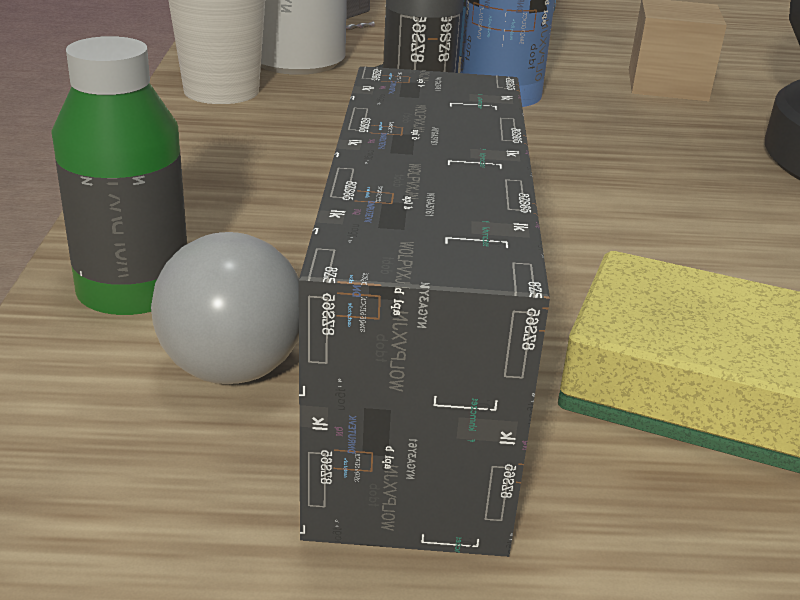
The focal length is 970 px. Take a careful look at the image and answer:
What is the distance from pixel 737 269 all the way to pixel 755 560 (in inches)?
7.64

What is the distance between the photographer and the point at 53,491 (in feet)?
1.037

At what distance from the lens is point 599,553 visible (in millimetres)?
305

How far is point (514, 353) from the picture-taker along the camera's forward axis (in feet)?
0.854

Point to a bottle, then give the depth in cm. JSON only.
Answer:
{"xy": [117, 176], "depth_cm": 37.3}

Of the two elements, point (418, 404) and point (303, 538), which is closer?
point (418, 404)

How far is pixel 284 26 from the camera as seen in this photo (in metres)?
0.646

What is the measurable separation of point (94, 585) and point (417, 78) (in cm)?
22.3

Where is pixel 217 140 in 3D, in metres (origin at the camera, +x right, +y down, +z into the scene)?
(-0.107, -0.093, 0.566)

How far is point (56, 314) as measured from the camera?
1.325ft

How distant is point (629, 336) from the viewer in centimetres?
35.0

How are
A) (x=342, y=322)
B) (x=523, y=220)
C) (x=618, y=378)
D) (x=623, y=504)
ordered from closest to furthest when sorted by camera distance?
1. (x=342, y=322)
2. (x=523, y=220)
3. (x=623, y=504)
4. (x=618, y=378)

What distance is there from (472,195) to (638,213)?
0.783 ft

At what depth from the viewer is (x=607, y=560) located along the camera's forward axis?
303 mm

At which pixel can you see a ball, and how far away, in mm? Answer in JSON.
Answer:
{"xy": [227, 308], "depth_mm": 334}

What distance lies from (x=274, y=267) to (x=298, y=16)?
34.5 cm

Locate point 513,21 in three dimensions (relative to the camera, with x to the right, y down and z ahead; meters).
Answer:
(0.071, -0.175, 0.606)

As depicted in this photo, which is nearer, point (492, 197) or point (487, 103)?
point (492, 197)

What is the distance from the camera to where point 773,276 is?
0.462 meters
